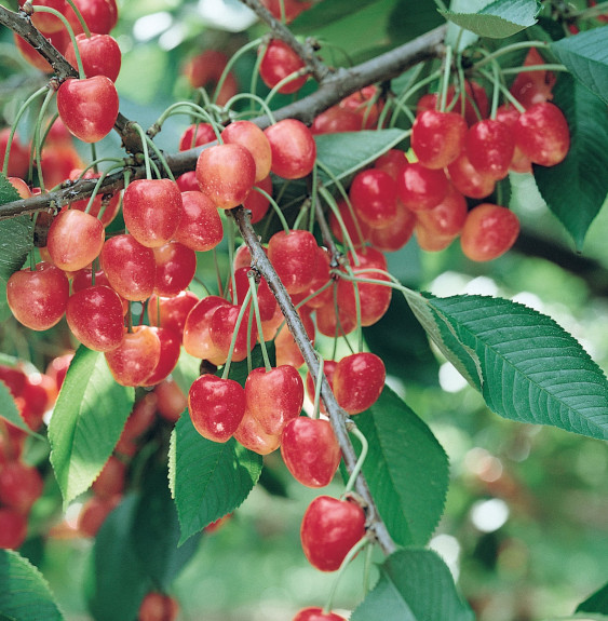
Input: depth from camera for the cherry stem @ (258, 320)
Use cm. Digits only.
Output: 34.9
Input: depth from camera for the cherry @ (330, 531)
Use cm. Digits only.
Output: 31.0
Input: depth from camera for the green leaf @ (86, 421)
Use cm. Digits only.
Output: 45.7
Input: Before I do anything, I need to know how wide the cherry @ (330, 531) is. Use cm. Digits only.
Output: 2.1
